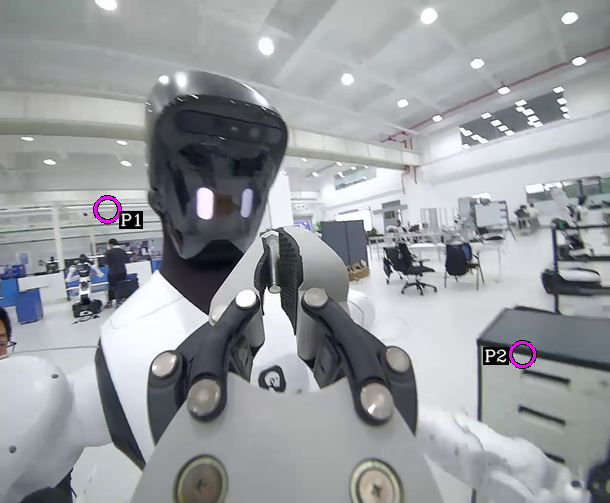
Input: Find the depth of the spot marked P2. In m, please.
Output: about 0.60 metres
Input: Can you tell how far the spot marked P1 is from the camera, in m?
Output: about 5.35 metres
